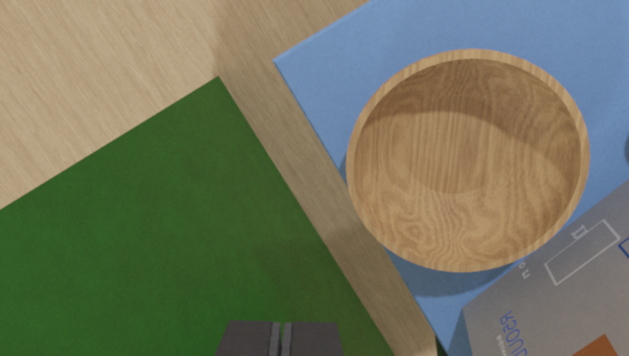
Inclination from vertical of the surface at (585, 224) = 0°
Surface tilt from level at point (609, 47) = 0°
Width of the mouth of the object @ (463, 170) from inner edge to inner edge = 13.3 cm
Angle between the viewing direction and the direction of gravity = 23°
